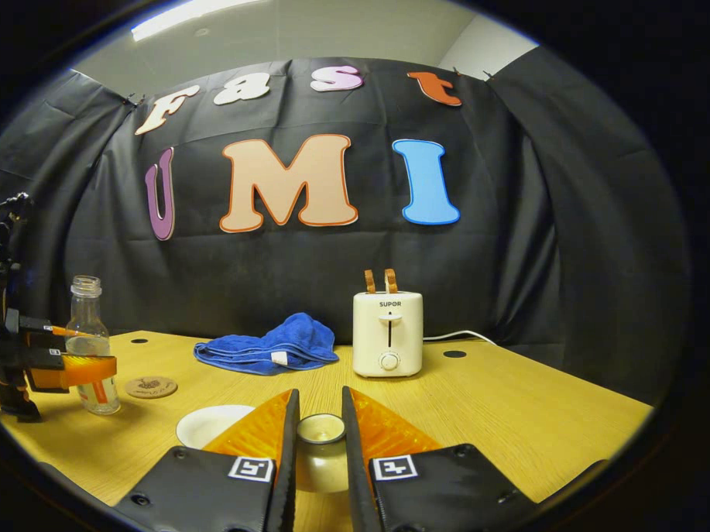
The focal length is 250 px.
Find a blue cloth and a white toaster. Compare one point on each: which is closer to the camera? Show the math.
Blue cloth: pixel (300, 339), depth ≈ 57.7 cm
White toaster: pixel (386, 310), depth ≈ 42.8 cm
Depths: 42.8 < 57.7
Closer: white toaster
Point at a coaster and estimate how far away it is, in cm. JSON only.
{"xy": [149, 388], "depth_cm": 30.4}
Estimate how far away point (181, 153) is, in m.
0.66
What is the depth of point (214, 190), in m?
0.66
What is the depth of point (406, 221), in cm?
64.2
